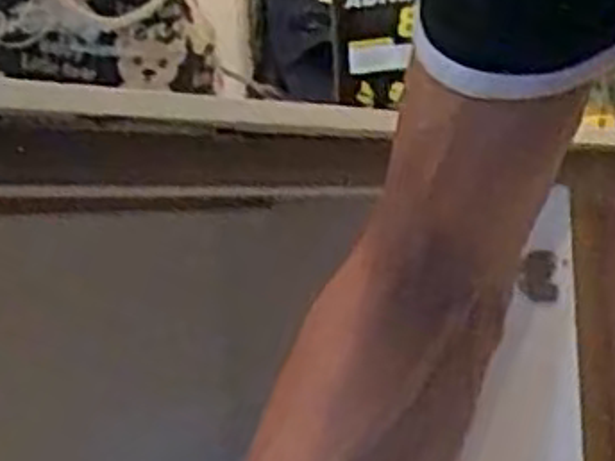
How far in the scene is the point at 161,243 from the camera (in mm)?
1272

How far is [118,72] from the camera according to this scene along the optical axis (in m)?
0.76

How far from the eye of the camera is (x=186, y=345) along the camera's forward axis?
4.339ft

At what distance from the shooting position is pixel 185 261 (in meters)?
1.32

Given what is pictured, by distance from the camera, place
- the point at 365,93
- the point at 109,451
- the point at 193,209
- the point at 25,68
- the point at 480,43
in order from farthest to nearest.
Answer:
the point at 193,209 → the point at 109,451 → the point at 365,93 → the point at 25,68 → the point at 480,43

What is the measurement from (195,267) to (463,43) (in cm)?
101.1

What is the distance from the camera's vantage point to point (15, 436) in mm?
1005

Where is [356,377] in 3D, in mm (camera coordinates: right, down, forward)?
(19, 56, 397)

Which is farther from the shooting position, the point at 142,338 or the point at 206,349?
the point at 206,349

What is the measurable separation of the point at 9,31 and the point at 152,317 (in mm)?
557

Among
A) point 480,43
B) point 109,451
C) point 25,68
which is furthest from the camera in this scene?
point 109,451

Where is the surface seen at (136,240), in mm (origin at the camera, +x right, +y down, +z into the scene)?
(-199, 11, 1223)

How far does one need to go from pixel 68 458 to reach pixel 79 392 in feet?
0.23

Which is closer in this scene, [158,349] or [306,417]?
[306,417]

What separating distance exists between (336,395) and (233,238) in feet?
3.47

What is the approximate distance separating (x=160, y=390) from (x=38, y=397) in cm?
24.0

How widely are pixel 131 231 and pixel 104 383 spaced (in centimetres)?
17.5

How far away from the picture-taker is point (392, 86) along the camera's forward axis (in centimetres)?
102.5

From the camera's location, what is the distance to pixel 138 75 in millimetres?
761

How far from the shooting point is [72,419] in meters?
1.11

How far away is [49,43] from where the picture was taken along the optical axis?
29.79 inches

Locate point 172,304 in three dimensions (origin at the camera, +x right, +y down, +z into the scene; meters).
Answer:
(-0.166, 0.091, 1.294)
